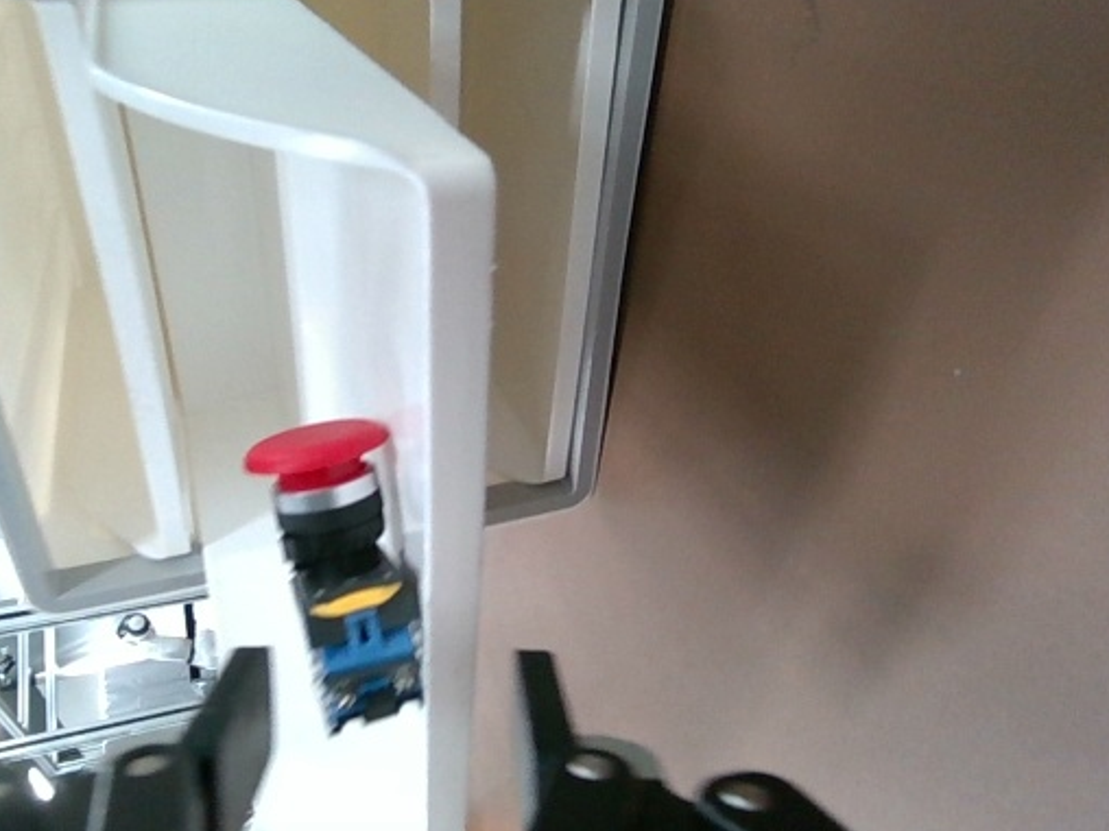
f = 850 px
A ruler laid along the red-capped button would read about 35 mm.
